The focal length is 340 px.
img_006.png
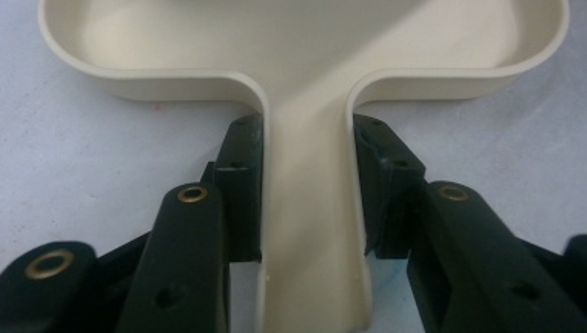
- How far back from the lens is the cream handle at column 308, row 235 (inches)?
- Approx. 3.7 inches.
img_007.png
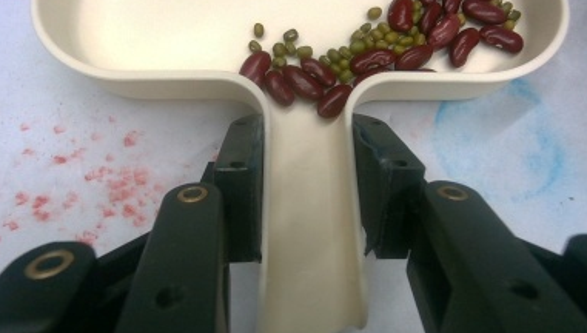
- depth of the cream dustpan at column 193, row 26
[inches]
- Approx. 4.8 inches.
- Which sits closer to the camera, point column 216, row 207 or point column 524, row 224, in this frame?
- Point column 216, row 207.
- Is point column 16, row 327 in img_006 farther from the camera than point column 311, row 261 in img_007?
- No.
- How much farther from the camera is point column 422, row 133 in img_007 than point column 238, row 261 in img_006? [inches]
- 1.8 inches.
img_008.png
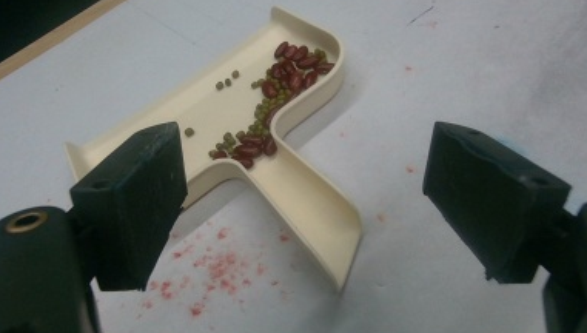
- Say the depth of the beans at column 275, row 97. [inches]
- Approx. 8.3 inches.
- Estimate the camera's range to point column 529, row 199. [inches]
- Approx. 2.8 inches.
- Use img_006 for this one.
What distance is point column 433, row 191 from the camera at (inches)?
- Approx. 2.6 inches.
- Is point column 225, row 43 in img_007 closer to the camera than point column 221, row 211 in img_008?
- Yes.
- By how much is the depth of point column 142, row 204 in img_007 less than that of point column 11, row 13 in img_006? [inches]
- 0.9 inches.
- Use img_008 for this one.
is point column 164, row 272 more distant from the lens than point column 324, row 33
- No.
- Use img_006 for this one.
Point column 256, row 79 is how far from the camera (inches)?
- Approx. 4.4 inches.
